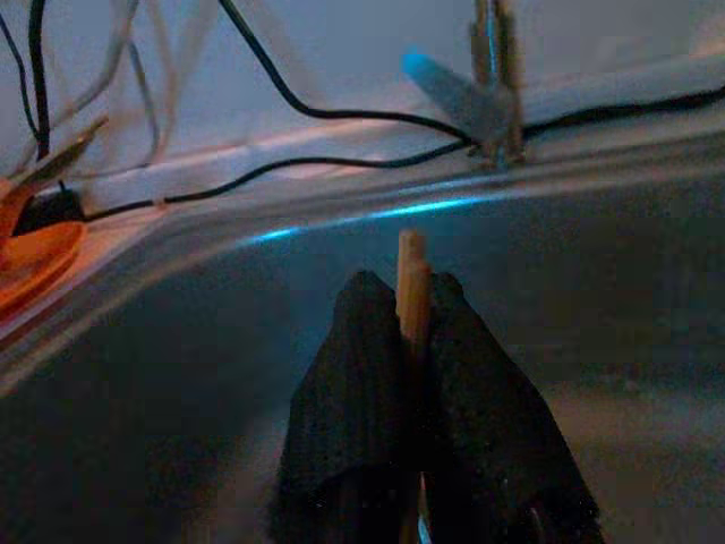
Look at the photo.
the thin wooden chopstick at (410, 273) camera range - 0.08 meters
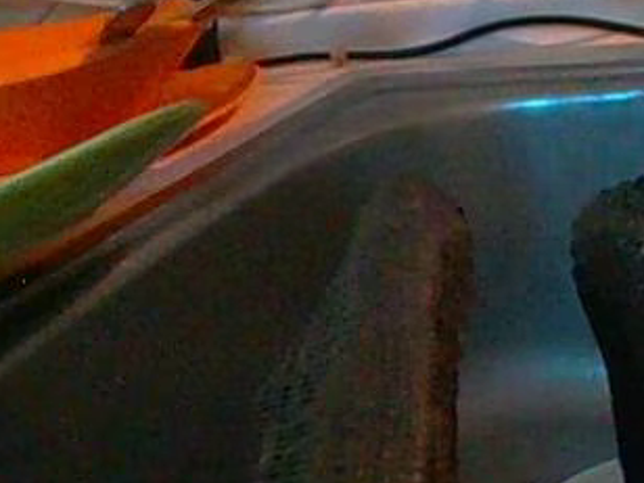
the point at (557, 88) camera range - 0.41 meters
